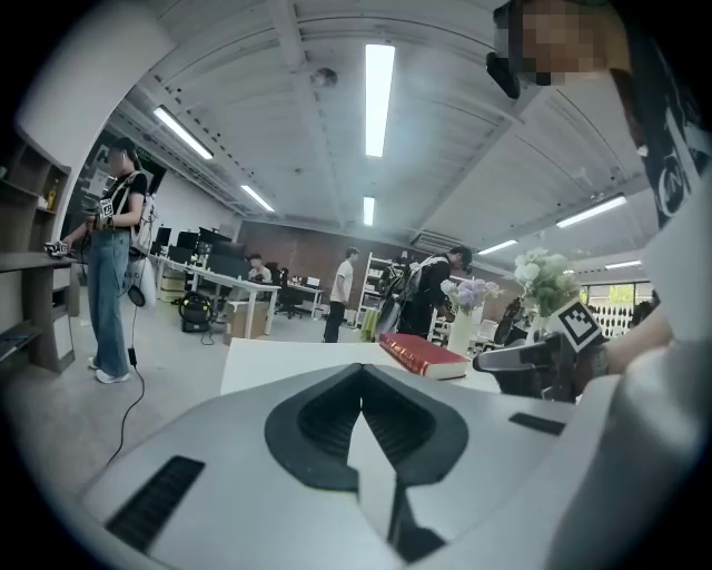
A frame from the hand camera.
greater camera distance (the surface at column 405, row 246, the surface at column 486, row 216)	the surface at column 405, row 246
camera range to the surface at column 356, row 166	2.41 metres
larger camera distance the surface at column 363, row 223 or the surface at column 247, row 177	the surface at column 363, row 223
